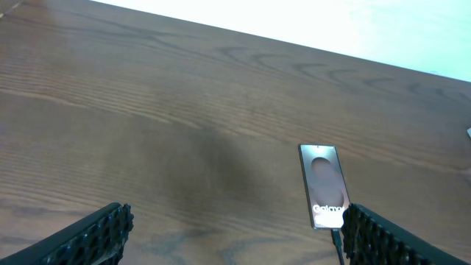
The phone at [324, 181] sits 39.3 centimetres from the gripper's fingertips.
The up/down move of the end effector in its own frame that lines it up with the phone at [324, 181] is 20.6 centimetres down.
